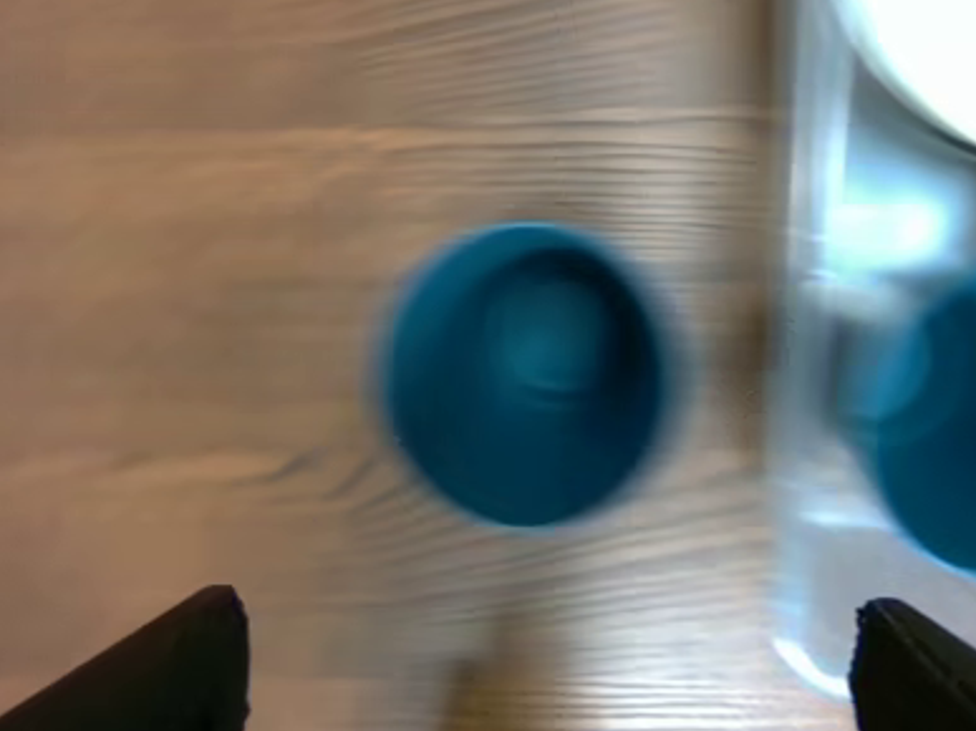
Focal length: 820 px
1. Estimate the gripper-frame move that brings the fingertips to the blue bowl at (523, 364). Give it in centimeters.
1.7cm left, 11.3cm down, 27.8cm forward
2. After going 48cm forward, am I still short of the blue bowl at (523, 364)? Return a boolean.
false
